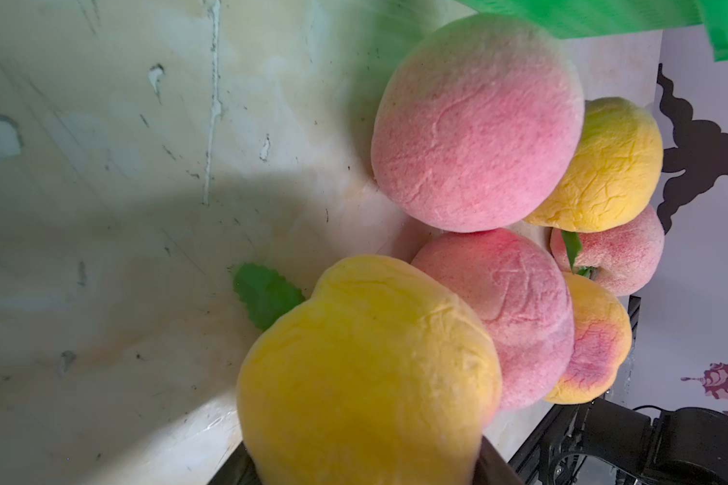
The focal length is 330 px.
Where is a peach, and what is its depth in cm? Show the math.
Position in the image: (602, 321)
Edges: (583, 402), (600, 286)
Apparent span = sqrt((600 - 583)^2 + (402 - 286)^2) = 117 px
Actual span: about 6.4 cm
Distance from the camera = focal length * actual span / apparent span = 330 * 6.4 / 117 = 18.1 cm
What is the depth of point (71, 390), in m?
0.086
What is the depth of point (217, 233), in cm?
10.4
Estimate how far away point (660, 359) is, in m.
0.595
